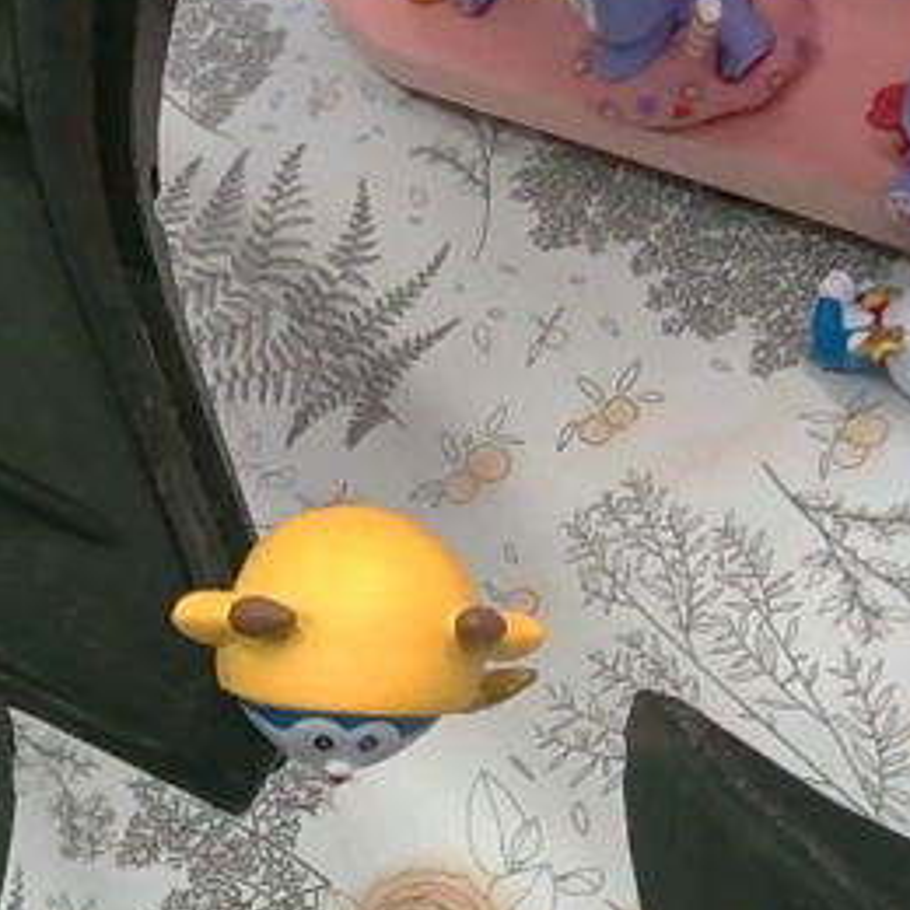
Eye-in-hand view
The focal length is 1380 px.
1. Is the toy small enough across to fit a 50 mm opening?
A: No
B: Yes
B
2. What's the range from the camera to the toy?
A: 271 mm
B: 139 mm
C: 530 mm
B
